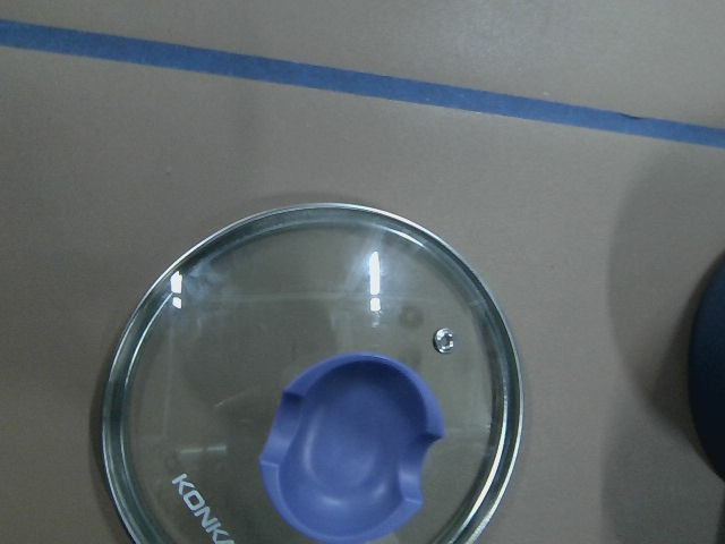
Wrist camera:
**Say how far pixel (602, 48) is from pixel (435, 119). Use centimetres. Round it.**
approx. 10 centimetres

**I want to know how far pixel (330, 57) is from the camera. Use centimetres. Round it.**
approx. 22 centimetres

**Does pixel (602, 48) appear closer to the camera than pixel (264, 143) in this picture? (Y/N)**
N

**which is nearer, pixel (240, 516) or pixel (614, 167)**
pixel (240, 516)

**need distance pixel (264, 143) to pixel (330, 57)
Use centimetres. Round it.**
approx. 5 centimetres

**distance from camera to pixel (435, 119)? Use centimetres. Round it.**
approx. 24 centimetres

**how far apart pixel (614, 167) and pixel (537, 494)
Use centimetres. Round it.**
approx. 16 centimetres

